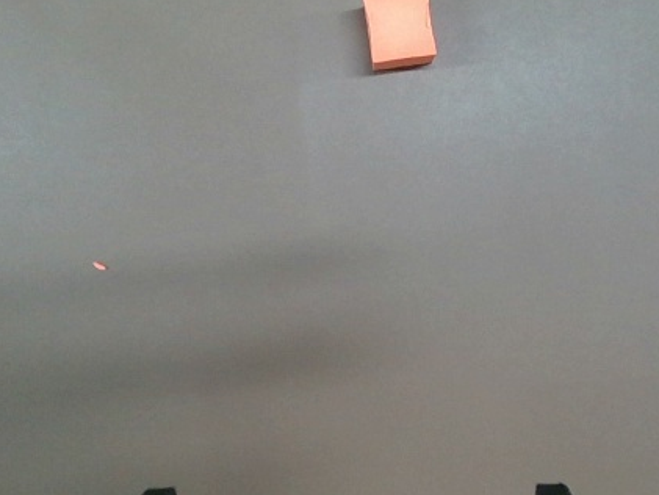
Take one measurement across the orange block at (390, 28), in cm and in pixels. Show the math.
True span: about 5.9 cm
Opposite edges: (367, 32), (431, 23)
Apparent span = sqrt((431 - 367)^2 + (32 - 23)^2) = 65 px
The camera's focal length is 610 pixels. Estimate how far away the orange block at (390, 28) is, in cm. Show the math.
Distance = focal length * true span / apparent span = 610 * 5.9 / 65 = 55.4 cm
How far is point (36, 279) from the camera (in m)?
0.65
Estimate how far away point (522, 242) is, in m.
0.64
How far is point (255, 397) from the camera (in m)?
0.68
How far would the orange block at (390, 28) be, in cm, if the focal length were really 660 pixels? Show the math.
Distance = focal length * true span / apparent span = 660 * 5.9 / 65 = 59.9 cm
